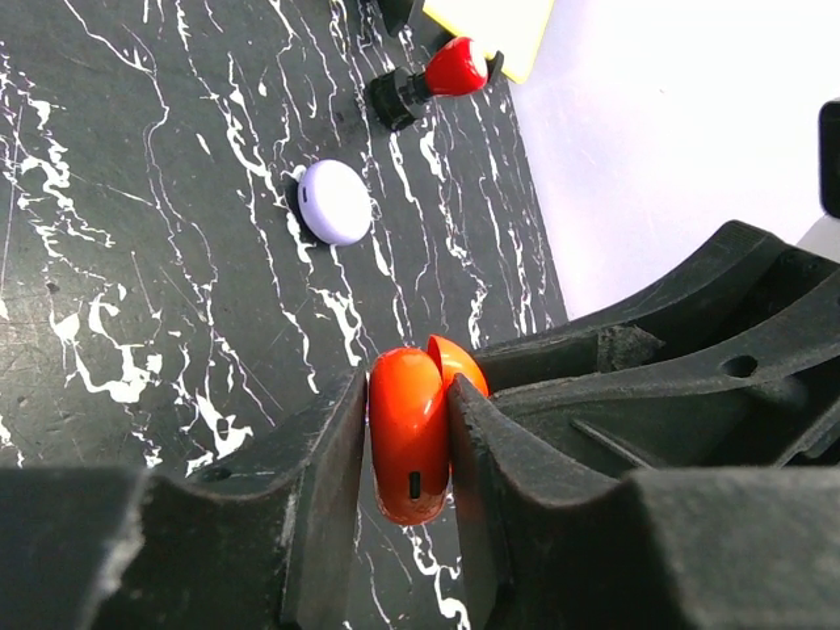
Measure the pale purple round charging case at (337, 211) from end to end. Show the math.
Real size ≈ 4.8 cm
Edges: (321, 162), (348, 244)
Size in pixels = √((348 − 321)² + (244 − 162)²) = 86 px
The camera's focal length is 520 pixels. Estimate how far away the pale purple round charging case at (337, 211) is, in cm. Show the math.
Distance from the camera = focal length × real size ÷ size in pixels = 520 × 4.8 ÷ 86 = 29.0 cm
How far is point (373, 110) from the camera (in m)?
0.36
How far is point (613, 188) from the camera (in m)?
0.62
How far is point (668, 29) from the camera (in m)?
0.55
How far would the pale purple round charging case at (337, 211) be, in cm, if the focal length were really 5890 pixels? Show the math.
Distance from the camera = focal length × real size ÷ size in pixels = 5890 × 4.8 ÷ 86 = 328.7 cm
